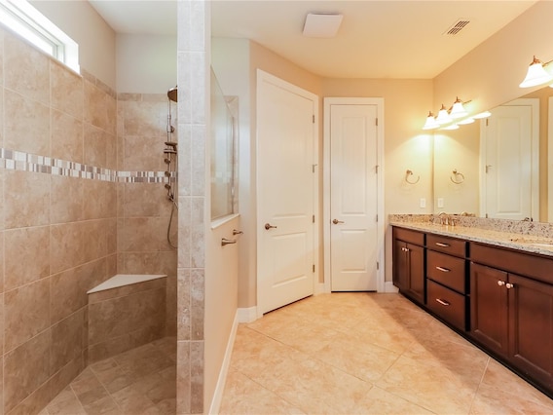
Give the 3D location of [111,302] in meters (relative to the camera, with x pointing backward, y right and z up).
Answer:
(-2.03, -1.24, -0.72)

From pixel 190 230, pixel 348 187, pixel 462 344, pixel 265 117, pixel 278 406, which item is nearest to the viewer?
pixel 190 230

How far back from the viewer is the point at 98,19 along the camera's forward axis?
2221mm

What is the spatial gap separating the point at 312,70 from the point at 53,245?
117 inches

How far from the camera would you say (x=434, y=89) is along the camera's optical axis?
3.28 meters

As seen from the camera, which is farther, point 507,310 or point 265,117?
point 265,117

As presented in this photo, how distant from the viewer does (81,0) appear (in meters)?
2.02

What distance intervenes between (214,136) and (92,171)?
1155mm

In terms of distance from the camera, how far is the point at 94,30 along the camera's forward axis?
7.11ft

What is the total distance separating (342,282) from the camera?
3.29 metres

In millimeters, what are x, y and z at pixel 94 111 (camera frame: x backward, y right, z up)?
(-2103, -1411, 747)

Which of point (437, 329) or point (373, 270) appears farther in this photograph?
point (373, 270)

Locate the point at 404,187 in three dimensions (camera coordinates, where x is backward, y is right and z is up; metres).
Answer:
(-3.31, 1.64, 0.25)

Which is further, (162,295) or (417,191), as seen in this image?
(417,191)

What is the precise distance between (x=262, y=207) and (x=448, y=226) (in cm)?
202

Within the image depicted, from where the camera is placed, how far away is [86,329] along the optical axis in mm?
1931

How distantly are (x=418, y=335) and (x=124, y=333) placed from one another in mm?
2369

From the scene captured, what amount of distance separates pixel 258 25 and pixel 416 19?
136cm

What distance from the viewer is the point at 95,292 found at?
198 cm

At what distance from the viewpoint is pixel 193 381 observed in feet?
3.94

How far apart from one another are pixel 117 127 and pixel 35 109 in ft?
2.78

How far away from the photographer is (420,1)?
2.02 meters

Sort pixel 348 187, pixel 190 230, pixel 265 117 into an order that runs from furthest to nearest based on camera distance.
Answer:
pixel 348 187 → pixel 265 117 → pixel 190 230
